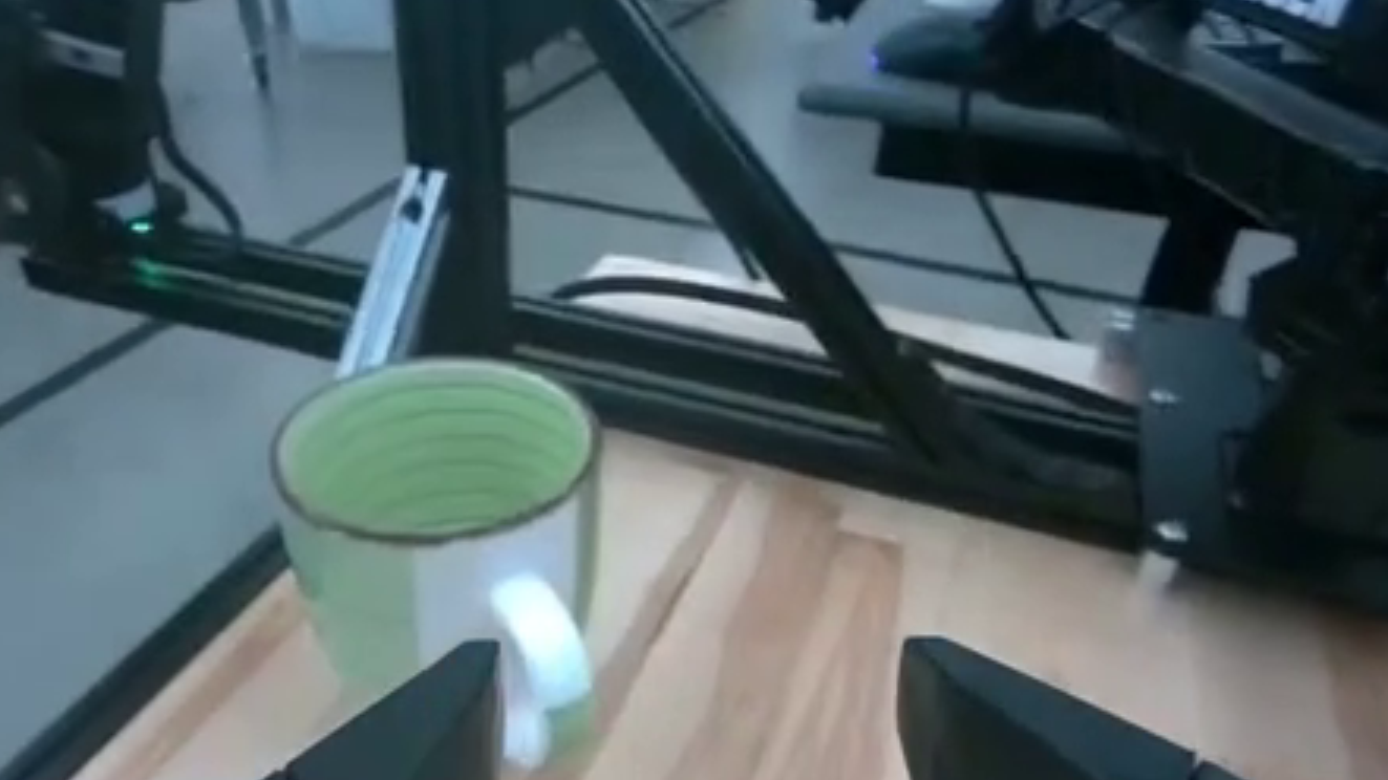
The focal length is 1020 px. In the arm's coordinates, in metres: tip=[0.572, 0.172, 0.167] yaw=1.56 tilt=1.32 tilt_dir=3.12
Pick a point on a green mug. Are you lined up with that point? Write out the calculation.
Green mug: at (435, 542)
Where the gripper would land if lowered straight down: below the picture
Error right in the picture ≈ -0.046 m
Error up in the picture ≈ 0.114 m
Picture right, in the arm's axes = (cos(yaw), sin(yaw)) = (cos(1.56), sin(1.56)) = (0.011, 1.000)
Picture up, in the arm's axes = (-sin(yaw), cos(yaw)) = (-1.000, 0.011)
Move = error right × picture right + error up × picture up = -0.046 × (0.011, 1.000) + 0.114 × (-1.000, 0.011) = (-0.115, -0.045) m
Target = tip + move = (0.572, 0.172) + (-0.115, -0.045) = (0.457, 0.127) m
Length of the move = √((-0.115)² + (-0.045)²) = 0.123 m
Lined up (within 0.02 m)? 0.123 ≥ 0.02, so no
